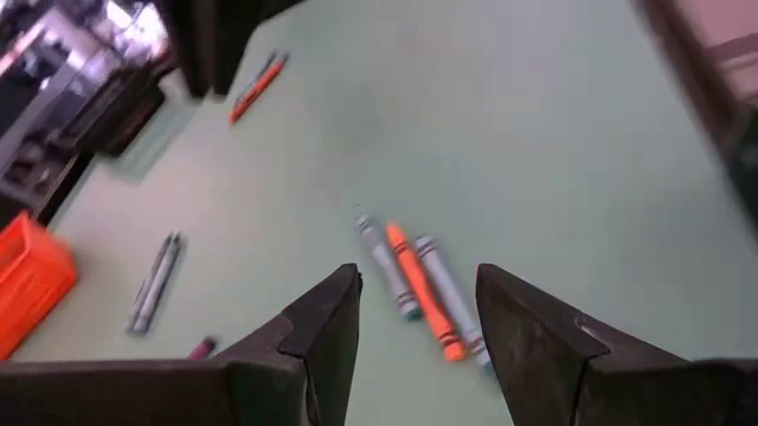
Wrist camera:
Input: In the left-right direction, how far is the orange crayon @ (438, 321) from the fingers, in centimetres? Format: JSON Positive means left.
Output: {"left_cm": -1.7}
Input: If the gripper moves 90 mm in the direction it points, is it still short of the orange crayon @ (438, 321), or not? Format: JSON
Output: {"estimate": false}
